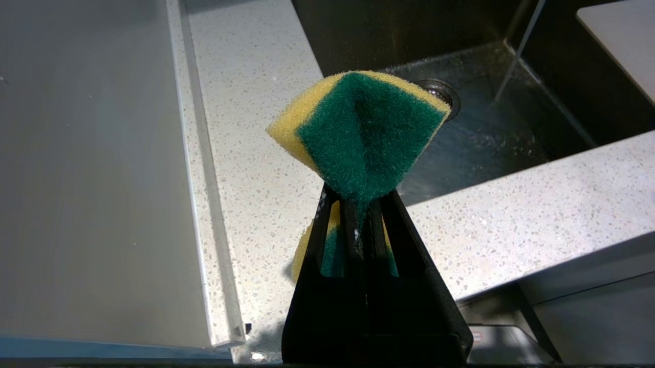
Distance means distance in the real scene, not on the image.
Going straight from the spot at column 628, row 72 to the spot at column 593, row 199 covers 207 mm.
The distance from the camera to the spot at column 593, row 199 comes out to 332 mm.
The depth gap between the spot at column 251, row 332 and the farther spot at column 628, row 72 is 128 mm.
